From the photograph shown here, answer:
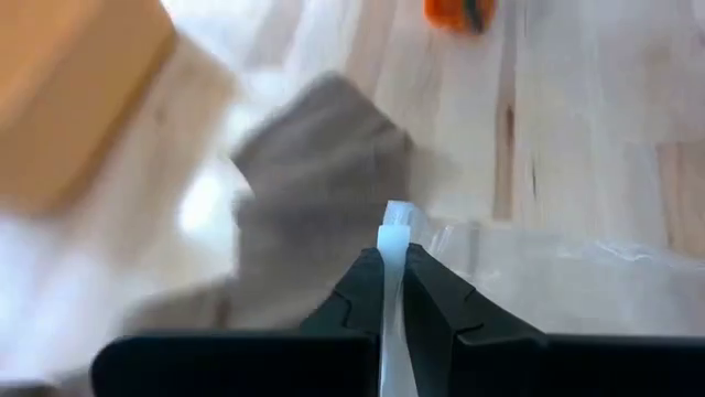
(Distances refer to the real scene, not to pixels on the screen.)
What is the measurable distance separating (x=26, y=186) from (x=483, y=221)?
32.8 centimetres

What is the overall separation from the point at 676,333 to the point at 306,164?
19.8cm

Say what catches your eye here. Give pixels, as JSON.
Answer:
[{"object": "clear plastic wrapper", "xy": [392, 234]}]

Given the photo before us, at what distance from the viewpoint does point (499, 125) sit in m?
0.205

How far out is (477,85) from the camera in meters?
0.223

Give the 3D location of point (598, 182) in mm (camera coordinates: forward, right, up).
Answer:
(174, 120, 9)

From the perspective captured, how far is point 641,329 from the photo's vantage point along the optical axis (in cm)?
14.3

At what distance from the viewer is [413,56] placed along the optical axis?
250 mm

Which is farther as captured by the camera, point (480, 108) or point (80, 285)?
point (80, 285)

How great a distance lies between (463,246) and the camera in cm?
18.0

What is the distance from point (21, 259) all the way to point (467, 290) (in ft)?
1.170

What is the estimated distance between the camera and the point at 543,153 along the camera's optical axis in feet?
0.621

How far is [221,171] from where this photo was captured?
10.11 inches

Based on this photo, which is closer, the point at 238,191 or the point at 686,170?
the point at 686,170

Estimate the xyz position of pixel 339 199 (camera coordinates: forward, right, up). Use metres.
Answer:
(0.203, -0.008, 0.001)

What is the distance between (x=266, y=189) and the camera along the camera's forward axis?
0.705ft

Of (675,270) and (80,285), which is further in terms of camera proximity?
(80,285)

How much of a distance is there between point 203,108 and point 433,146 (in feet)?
0.653
